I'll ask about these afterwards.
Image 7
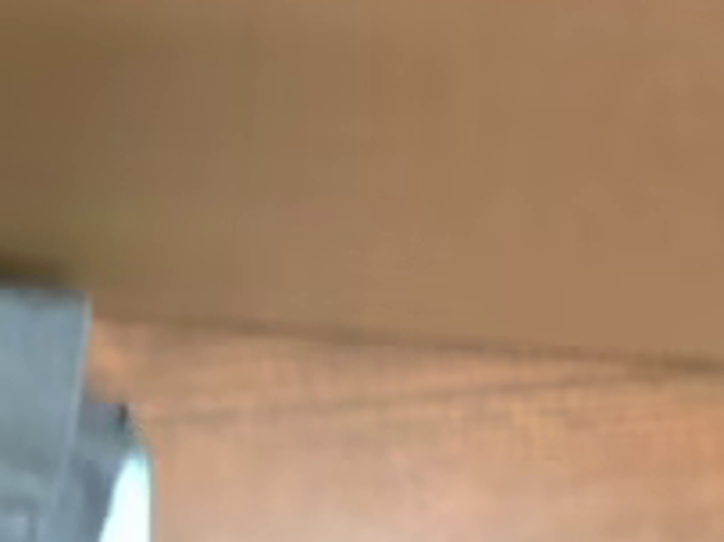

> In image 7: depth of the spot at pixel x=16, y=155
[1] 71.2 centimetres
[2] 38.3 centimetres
2
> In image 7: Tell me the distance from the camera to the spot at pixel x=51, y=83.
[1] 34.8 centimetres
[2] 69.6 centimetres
1
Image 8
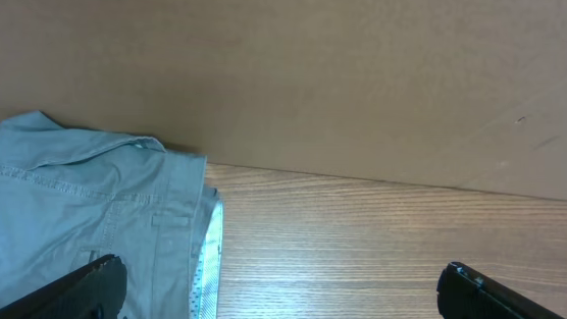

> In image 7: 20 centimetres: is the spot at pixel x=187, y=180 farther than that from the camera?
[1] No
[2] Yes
2
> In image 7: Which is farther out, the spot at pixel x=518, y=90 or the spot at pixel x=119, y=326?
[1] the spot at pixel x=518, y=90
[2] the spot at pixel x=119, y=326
2
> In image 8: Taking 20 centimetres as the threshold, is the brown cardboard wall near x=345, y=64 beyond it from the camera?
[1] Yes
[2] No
1
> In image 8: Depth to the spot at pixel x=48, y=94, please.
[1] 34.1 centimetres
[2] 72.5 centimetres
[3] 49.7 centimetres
1
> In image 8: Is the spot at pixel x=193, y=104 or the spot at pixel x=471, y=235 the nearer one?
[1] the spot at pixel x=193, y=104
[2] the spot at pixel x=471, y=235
1
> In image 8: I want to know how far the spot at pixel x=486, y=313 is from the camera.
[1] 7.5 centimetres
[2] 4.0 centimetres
1
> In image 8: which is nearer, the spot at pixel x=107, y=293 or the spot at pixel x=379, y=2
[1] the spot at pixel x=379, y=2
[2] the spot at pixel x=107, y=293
2
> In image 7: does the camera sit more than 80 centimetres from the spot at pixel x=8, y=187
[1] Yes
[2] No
2
